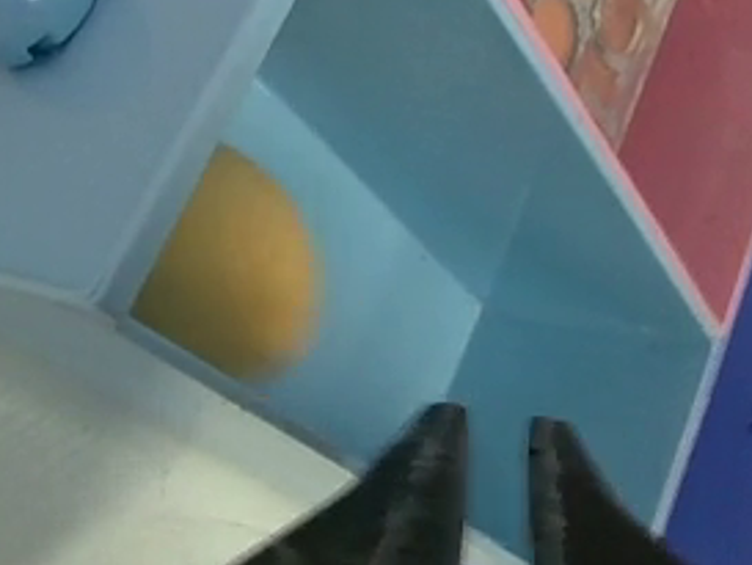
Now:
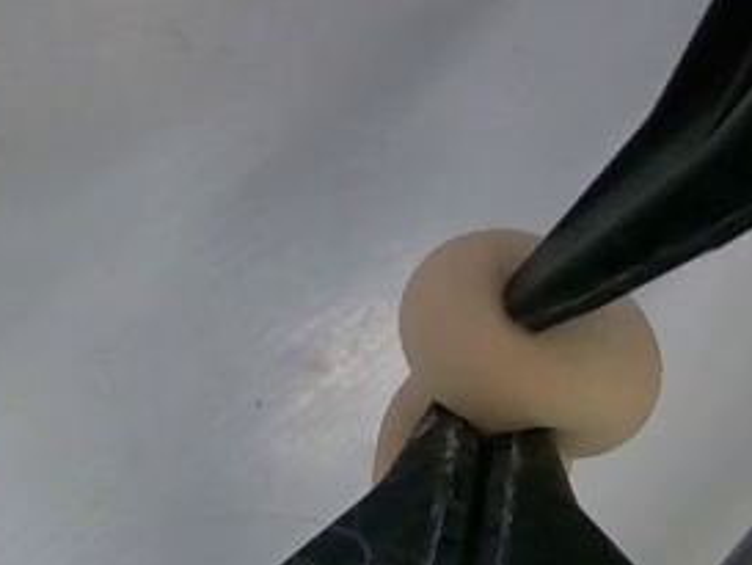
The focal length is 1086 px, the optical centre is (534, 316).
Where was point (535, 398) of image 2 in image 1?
moved
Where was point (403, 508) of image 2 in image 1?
on the gripper
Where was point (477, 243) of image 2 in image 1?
moved
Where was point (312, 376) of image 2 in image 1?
out of view
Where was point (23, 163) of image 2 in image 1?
out of view
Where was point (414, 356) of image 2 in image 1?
moved
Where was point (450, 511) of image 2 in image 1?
on the gripper
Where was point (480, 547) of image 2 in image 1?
on the gripper
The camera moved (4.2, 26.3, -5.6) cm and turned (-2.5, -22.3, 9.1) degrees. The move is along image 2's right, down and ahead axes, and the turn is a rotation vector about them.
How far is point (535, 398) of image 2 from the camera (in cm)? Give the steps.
In image 1: it moved, so can't triangulate
Depth by eye ≈ 13.7 cm
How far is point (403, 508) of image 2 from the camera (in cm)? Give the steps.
In image 1: it moves with the camera, so can't triangulate
Depth by eye ≈ 10.3 cm
